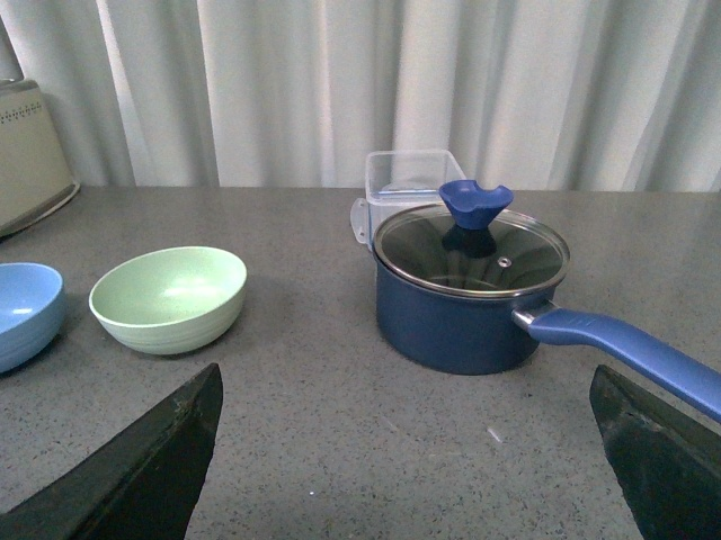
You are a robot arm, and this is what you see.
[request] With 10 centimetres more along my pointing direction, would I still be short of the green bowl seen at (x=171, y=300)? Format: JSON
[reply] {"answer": true}
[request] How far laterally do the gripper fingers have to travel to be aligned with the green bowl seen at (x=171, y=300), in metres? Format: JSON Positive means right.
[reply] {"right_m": -0.204}
